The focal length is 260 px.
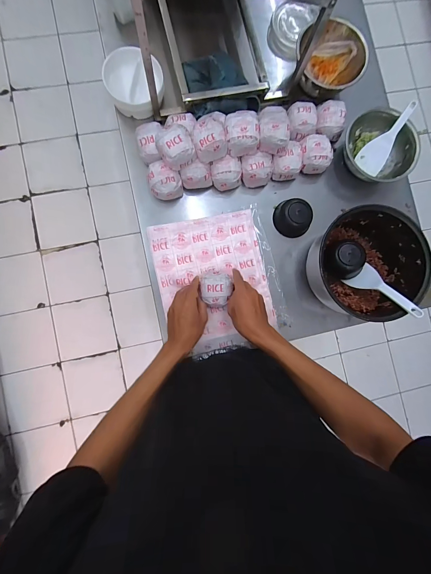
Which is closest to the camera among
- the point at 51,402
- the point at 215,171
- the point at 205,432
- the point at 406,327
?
the point at 205,432

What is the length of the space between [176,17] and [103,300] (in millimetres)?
1156

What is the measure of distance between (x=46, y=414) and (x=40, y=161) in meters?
1.295

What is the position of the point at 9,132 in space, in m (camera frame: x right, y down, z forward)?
(-1.093, -0.821, 1.395)

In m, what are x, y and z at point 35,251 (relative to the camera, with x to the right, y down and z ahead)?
(-0.934, -0.182, 1.368)

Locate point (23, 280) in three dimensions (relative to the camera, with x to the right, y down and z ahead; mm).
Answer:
(-987, -35, 1353)

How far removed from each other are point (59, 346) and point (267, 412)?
1.237m

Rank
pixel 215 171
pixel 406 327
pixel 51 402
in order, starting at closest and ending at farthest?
pixel 215 171 → pixel 51 402 → pixel 406 327

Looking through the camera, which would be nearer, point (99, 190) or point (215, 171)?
point (215, 171)

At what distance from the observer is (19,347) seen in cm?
132.7

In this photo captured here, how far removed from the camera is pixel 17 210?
4.464 ft

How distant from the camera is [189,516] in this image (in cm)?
42.8

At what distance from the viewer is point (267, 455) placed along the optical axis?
462 mm

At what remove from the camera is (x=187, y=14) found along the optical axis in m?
0.625

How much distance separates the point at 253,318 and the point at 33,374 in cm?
132.4

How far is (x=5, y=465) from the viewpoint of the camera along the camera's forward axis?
1.207m

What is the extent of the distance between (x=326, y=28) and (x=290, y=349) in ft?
2.435

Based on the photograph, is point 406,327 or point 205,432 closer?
point 205,432

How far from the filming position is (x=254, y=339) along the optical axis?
49.2cm

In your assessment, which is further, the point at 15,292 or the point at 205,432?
the point at 15,292

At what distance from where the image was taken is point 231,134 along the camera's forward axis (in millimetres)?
556

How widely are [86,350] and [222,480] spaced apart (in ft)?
3.707

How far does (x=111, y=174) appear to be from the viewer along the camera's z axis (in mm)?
1416
